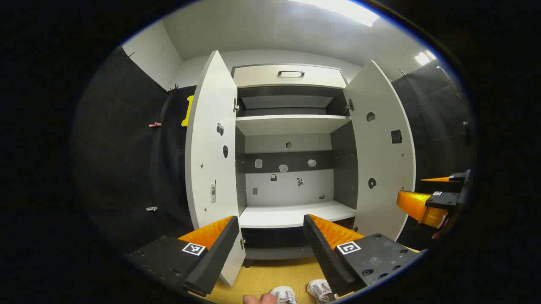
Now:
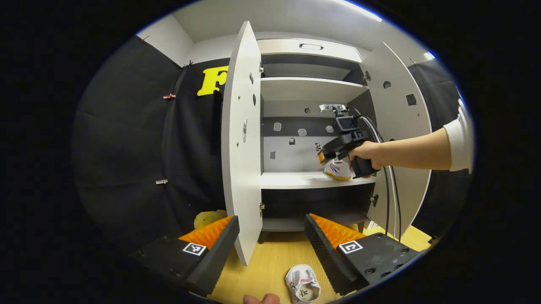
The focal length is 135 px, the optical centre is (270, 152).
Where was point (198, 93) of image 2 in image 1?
[181, 124]
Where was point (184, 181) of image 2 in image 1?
[173, 210]
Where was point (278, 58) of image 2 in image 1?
[256, 90]
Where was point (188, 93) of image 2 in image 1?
[173, 122]
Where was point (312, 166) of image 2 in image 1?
[294, 201]
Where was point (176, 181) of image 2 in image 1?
[165, 209]
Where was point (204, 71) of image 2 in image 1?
[188, 98]
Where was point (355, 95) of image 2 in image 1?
[337, 126]
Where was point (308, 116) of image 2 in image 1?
[290, 151]
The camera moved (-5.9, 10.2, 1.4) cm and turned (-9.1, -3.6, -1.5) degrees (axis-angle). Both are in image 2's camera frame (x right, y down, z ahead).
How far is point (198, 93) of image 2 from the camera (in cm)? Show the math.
Same point in image 1: (181, 124)
Lens distortion: too large to triangulate
Depth ≈ 86.9 cm
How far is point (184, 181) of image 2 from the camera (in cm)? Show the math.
Same point in image 1: (173, 210)
Lens distortion: too large to triangulate
Depth ≈ 80.4 cm
